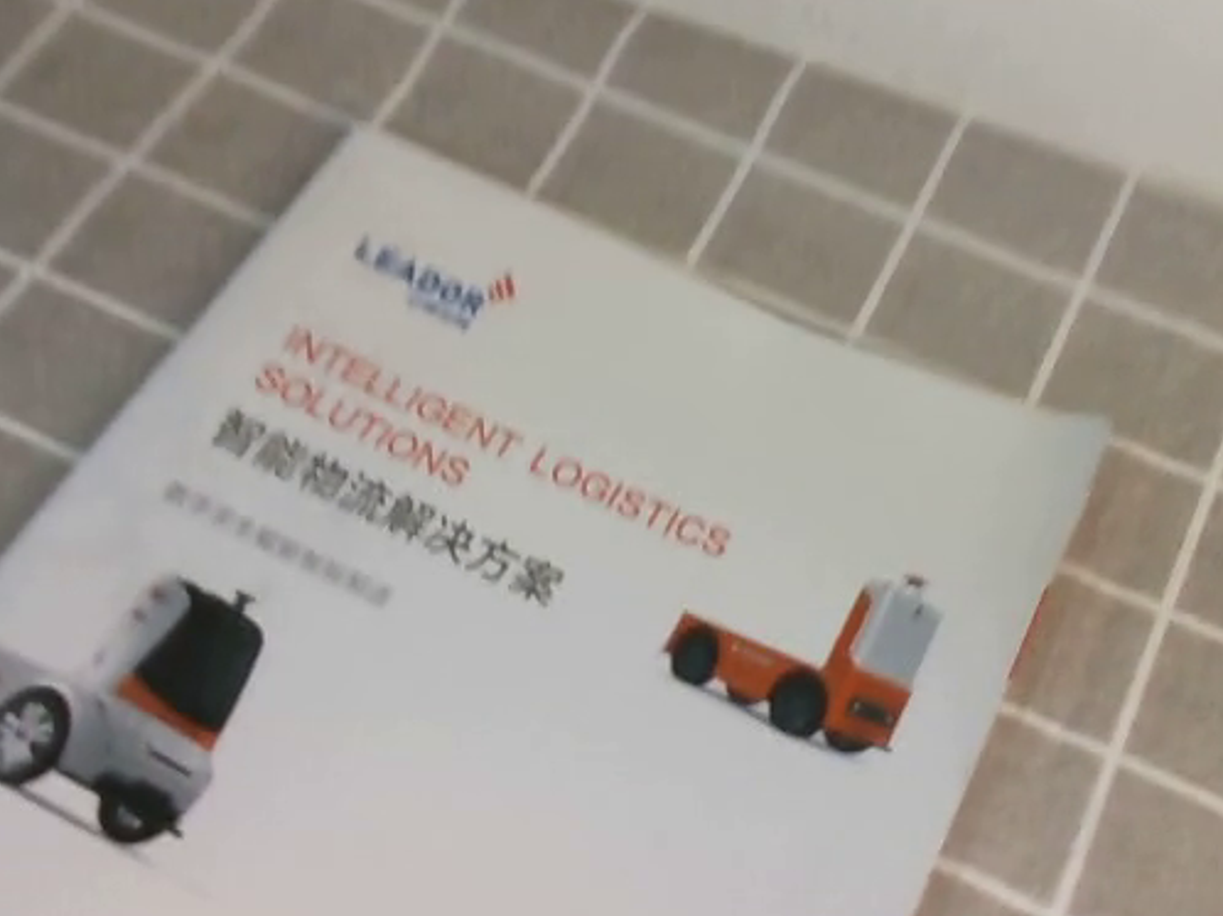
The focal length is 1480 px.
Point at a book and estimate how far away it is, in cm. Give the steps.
Location: (516, 627)
Edge pixels: (36, 518), (926, 872)
Apparent size = sqrt((926 - 36)**2 + (872 - 518)**2) = 958 px
Real size ~ 21.1 cm
Distance = focal length * real size / apparent size = 1480 * 21.1 / 958 = 32.6 cm
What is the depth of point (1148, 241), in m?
0.399
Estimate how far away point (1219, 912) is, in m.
0.313
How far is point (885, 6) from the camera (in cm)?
39.7
